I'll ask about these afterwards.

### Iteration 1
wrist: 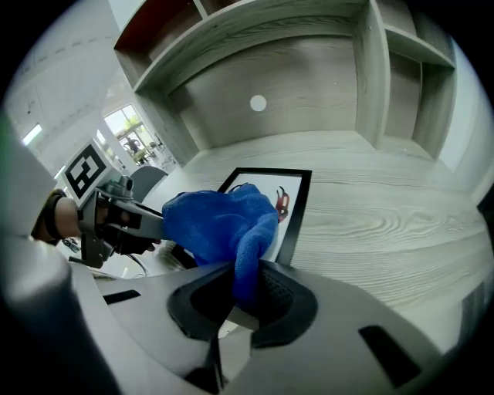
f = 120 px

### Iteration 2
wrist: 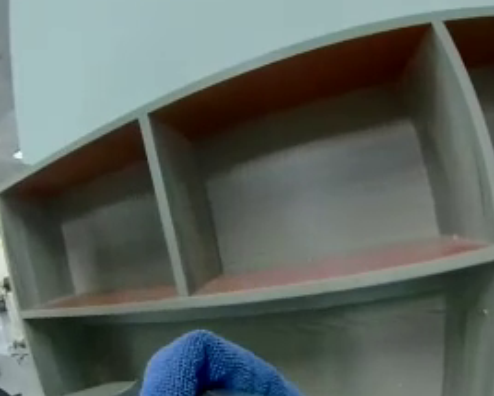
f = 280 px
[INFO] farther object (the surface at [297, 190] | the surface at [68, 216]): surface at [68, 216]
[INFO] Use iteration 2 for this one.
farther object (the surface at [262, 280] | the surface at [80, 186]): surface at [80, 186]
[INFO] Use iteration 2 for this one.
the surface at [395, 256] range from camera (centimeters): 29
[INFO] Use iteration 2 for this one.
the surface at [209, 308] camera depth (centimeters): 38
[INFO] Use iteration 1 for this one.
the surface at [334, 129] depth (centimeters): 28
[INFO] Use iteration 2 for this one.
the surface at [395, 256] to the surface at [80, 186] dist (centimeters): 50
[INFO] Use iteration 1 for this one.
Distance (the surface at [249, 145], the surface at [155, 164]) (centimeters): 356
